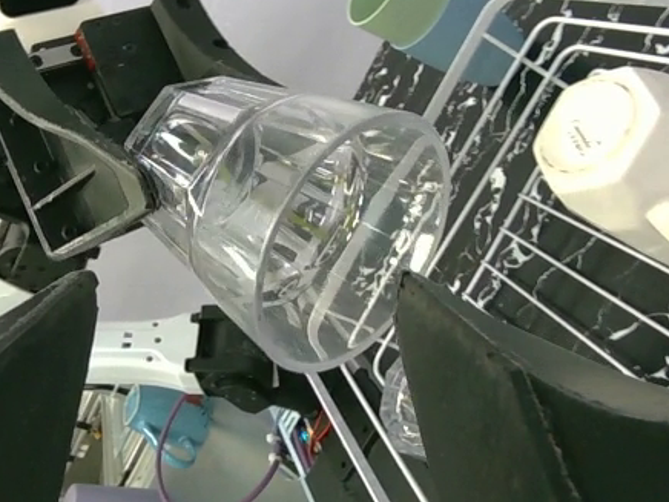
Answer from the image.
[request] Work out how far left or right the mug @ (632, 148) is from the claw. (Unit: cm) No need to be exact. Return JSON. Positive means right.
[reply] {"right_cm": 17}
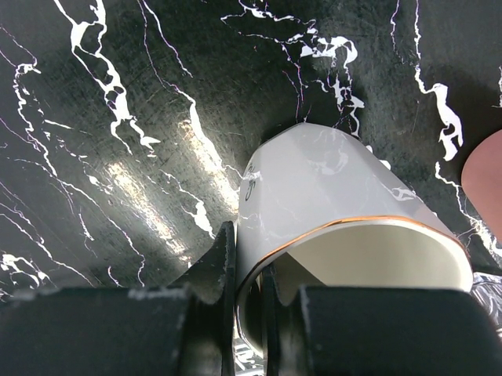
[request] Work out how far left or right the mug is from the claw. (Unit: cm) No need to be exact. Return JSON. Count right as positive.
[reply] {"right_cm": 2}
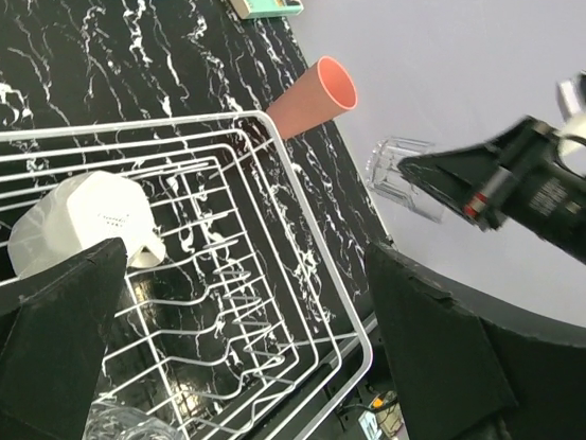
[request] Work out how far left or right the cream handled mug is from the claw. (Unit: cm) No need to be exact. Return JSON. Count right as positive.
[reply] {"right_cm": -10}
